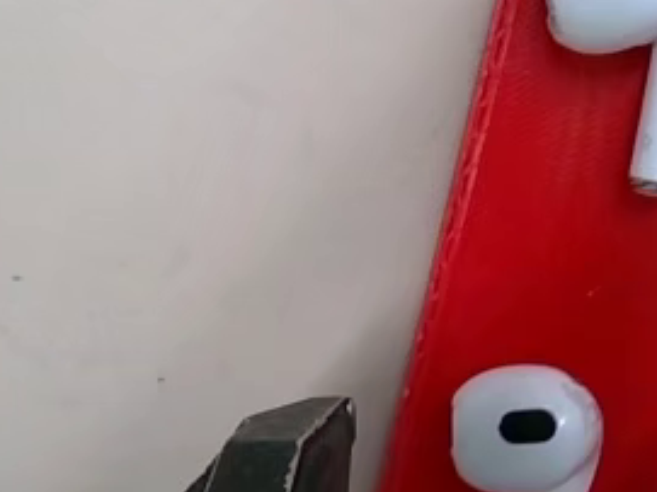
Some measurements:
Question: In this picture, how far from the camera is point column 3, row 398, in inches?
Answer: Roughly 4.6 in.

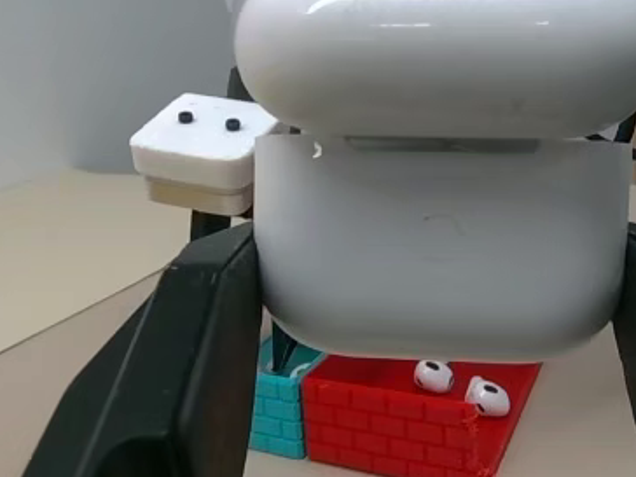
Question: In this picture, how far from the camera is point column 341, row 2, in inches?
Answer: Roughly 2.9 in.

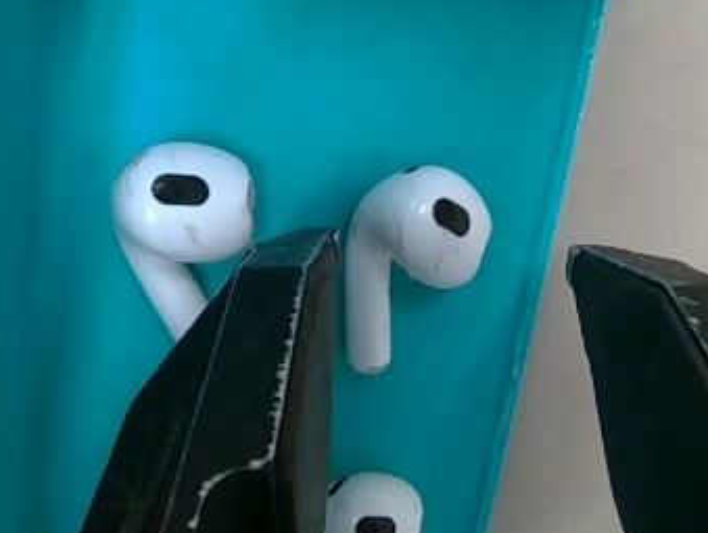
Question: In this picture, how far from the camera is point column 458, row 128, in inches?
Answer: Roughly 4.3 in.

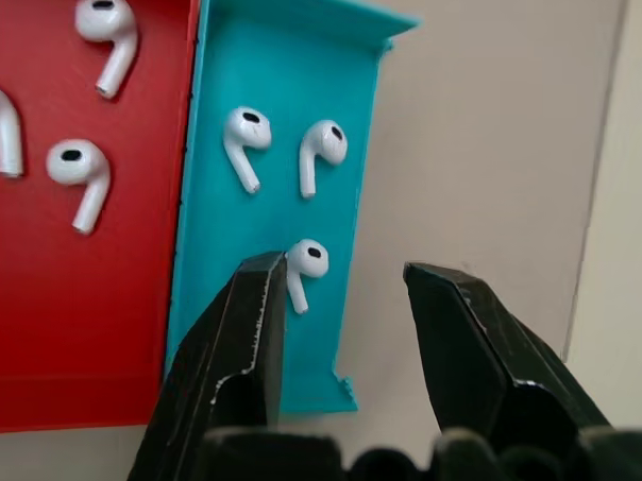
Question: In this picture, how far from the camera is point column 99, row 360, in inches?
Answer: Roughly 6.0 in.

